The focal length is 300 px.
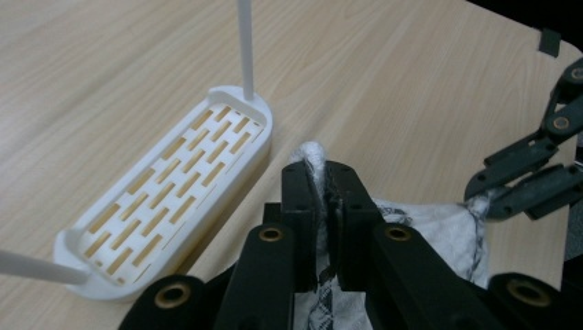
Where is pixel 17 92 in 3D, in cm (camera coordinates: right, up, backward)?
(-21.8, 5.7, -23.5)

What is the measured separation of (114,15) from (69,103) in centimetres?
11.1

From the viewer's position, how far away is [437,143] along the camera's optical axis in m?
0.256

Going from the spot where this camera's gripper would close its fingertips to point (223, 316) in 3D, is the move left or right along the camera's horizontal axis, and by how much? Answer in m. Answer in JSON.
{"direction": "left", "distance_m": 0.021}

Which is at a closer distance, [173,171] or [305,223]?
[305,223]

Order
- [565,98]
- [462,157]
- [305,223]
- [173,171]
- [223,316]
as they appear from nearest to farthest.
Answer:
[223,316]
[305,223]
[565,98]
[173,171]
[462,157]

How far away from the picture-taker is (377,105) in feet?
0.885

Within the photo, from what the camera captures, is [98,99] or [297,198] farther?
[98,99]

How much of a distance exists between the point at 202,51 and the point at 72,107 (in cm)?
11.8

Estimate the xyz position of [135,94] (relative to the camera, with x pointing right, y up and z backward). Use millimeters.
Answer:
(-130, 59, -246)

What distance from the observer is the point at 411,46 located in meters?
0.314

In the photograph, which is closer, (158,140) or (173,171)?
(173,171)

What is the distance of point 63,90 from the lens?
0.241 metres

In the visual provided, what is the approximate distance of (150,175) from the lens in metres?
0.201

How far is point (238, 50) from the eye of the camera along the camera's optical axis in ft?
0.932

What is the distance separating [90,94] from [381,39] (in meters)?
0.280

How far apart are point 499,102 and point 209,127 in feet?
0.898

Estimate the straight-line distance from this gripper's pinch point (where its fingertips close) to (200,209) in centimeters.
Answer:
9.7

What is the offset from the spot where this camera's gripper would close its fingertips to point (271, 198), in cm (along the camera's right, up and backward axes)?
(-2.4, -1.7, -10.2)

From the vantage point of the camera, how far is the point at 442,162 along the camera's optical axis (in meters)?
0.247

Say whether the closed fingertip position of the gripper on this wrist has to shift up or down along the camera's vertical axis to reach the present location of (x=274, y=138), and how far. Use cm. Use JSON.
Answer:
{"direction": "up", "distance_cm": 2.9}

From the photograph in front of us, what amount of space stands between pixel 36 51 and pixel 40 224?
16.4 centimetres

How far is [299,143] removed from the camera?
24.1cm

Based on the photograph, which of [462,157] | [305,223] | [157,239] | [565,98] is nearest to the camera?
[305,223]

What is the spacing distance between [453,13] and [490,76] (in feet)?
0.319

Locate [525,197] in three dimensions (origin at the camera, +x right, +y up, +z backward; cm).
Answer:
(9.9, -1.4, -12.5)

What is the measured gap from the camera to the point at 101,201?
0.186 metres
